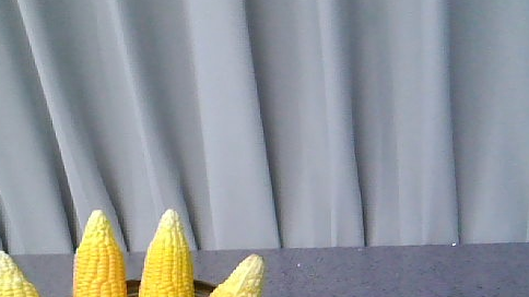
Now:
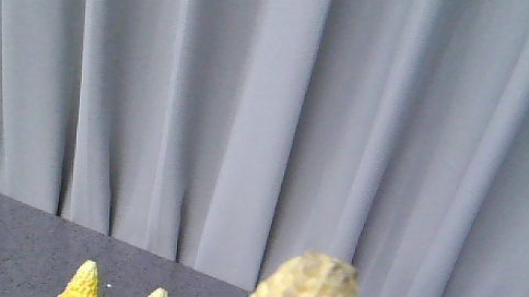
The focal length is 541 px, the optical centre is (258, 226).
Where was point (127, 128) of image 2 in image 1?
[107, 139]
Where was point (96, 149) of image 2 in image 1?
[86, 169]
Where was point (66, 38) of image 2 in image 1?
[24, 80]
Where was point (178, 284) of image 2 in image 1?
[207, 264]
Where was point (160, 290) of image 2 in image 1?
[169, 211]
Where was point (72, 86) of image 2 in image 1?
[45, 123]
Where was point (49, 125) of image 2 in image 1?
[37, 167]
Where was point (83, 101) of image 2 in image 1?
[58, 127]
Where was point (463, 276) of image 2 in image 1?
[468, 143]
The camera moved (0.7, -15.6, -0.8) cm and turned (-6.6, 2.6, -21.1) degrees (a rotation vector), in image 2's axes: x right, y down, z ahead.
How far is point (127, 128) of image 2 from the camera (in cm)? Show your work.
Same point in image 1: (107, 139)
Lens distortion: small
Corrected for the turn = (107, 139) rotated by (6.6, -2.6, 21.1) degrees = (131, 17)
Parallax in y = 17 − 128 = -111 px
Pixels from centre = 17 − 226 = -209 px
Depth = (focal length × move down − pixels from centre × move ahead) / parallax = (541 × (-15.6) − (-209) × (-0.8)) / (-111) = (-8439.6 − 167.2) / (-111) = -8606.8 / (-111) = 77.5 cm
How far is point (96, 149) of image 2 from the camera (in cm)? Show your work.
Same point in image 1: (86, 169)
Lens distortion: small
Corrected for the turn = (86, 169) rotated by (6.6, -2.6, 21.1) degrees = (99, 39)
Parallax in y = 39 − 149 = -110 px
Pixels from centre = 39 − 226 = -187 px
Depth = (focal length × move down − pixels from centre × move ahead) / parallax = (541 × (-15.6) − (-187) × (-0.8)) / (-110) = (-8439.6 − 149.6) / (-110) = -8589.2 / (-110) = 78.1 cm
